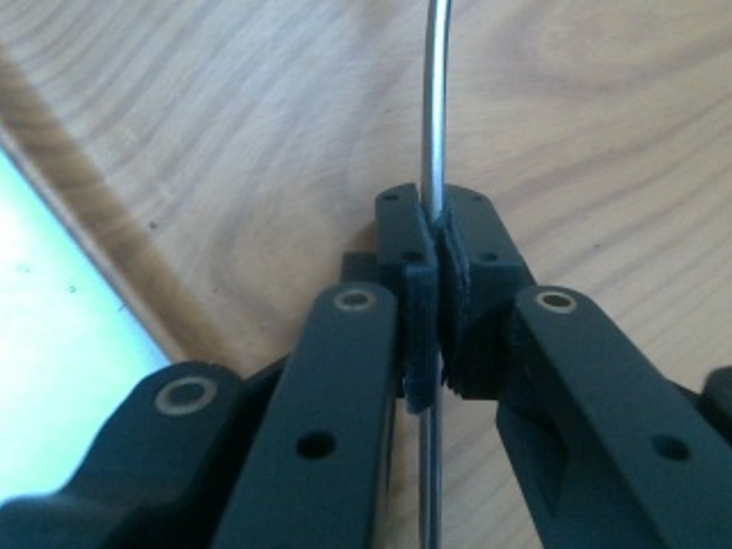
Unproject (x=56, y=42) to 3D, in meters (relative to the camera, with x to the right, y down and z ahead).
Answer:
(-0.058, -0.044, 0.095)

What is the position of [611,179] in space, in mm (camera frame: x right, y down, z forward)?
(62, -24, 122)

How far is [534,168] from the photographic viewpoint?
0.384ft

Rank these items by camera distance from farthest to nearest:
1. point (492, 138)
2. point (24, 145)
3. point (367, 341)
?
point (492, 138)
point (24, 145)
point (367, 341)

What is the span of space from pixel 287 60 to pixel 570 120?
0.07 meters

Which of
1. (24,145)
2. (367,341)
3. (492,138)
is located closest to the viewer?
(367,341)

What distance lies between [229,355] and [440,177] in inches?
2.21

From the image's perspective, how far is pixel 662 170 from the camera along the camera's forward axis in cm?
12.5

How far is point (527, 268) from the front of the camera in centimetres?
7.8

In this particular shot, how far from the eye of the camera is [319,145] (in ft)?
0.35

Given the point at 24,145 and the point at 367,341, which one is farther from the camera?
the point at 24,145

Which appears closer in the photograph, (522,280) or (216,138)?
(522,280)

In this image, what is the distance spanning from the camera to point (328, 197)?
0.11 meters

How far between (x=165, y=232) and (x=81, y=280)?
21mm

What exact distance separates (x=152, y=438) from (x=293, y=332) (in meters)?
0.05

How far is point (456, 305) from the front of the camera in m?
0.08

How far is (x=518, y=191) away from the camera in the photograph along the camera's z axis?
116mm

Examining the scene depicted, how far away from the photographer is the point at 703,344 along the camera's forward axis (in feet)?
0.43

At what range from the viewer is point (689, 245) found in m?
0.13

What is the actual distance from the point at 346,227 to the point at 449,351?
0.129ft

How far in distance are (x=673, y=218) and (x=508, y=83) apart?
0.06 meters

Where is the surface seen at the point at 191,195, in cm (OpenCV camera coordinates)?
(-3.5, -1.6, 10.2)
